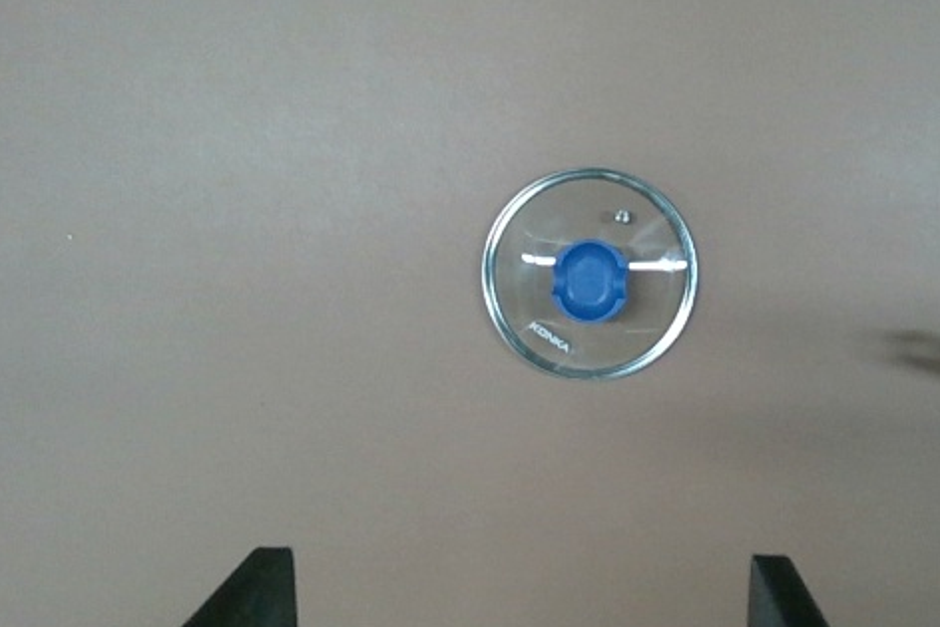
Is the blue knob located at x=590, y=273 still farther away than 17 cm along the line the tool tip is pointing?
yes
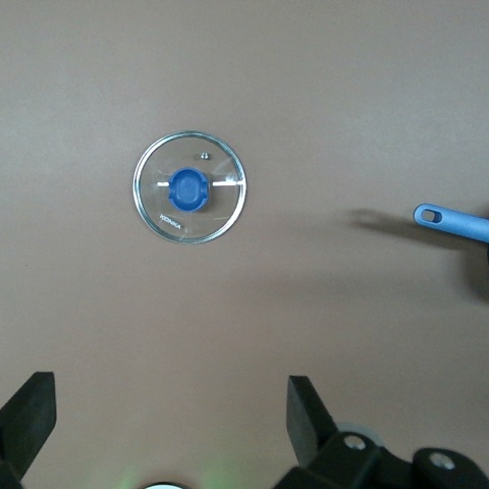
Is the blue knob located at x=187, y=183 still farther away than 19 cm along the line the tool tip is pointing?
yes
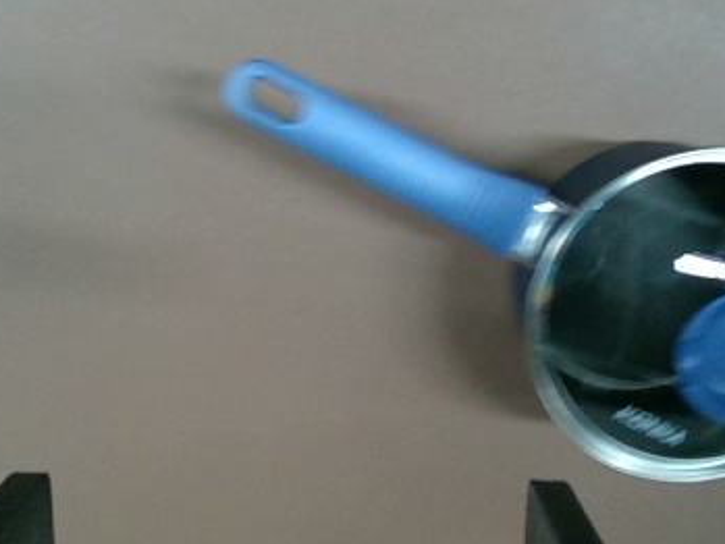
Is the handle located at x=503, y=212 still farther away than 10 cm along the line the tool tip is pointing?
yes
